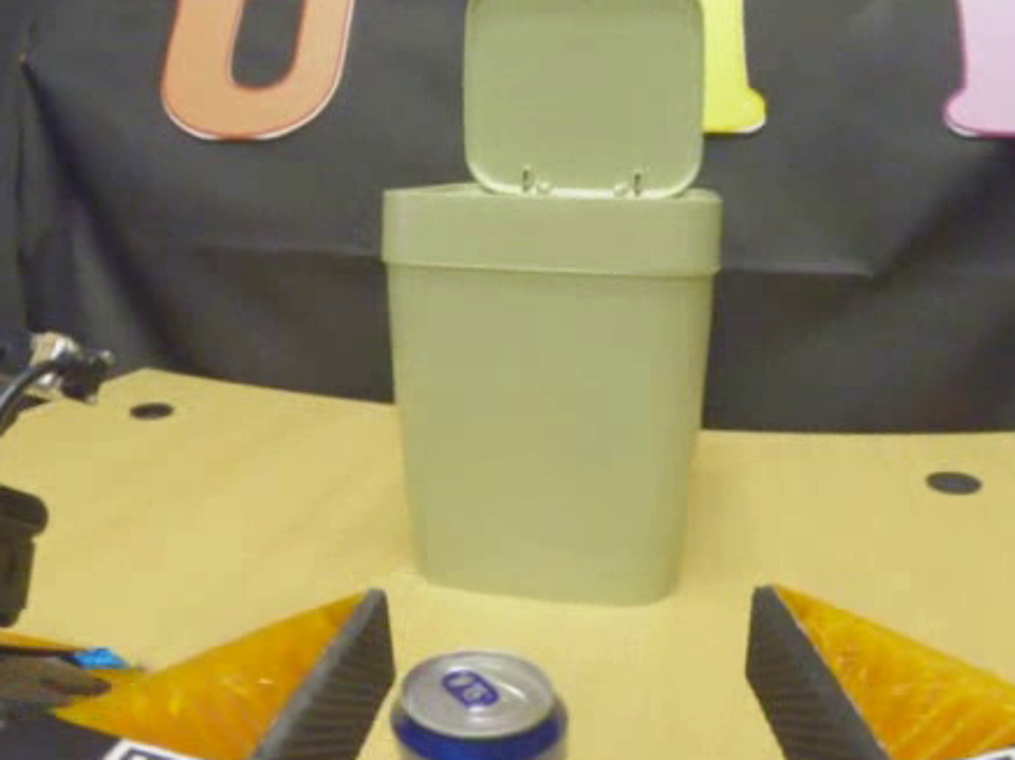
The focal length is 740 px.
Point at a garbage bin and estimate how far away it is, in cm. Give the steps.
Position in the image: (549, 396)
Endpoints: (389, 288), (711, 288)
Span in pixels = 711 − 389 = 322 px
Actual span ≈ 18.8 cm
Depth = focal length × actual span ÷ span in pixels = 740 × 18.8 ÷ 322 = 43.2 cm
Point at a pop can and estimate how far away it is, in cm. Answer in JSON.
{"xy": [479, 754], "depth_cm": 20.0}
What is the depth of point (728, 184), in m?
0.831
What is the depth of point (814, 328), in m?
0.814
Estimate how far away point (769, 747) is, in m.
0.300
